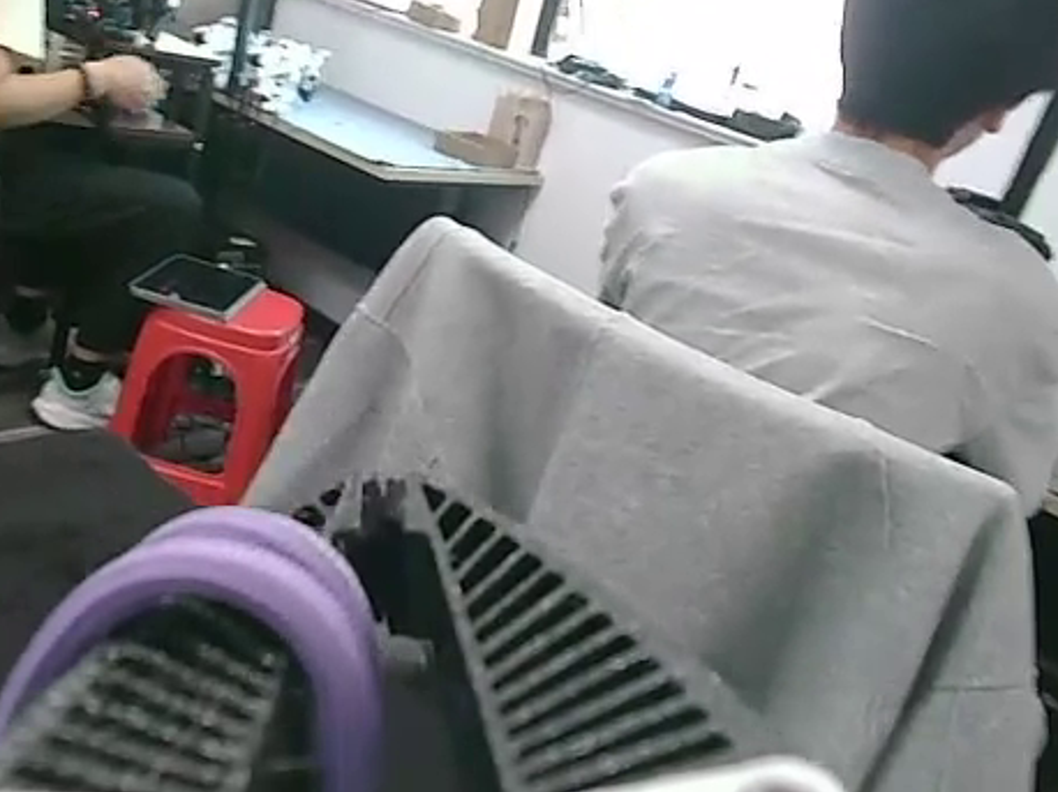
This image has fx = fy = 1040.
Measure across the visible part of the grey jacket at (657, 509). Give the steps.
Physical span ≈ 55.4 cm
Edges: (339, 338), (1040, 716)
Span in the image = sqrt((1040 - 339)^2 + (716 - 338)^2) = 796 px
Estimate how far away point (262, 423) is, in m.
2.028
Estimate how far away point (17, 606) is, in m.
0.625
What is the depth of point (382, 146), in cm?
239.7
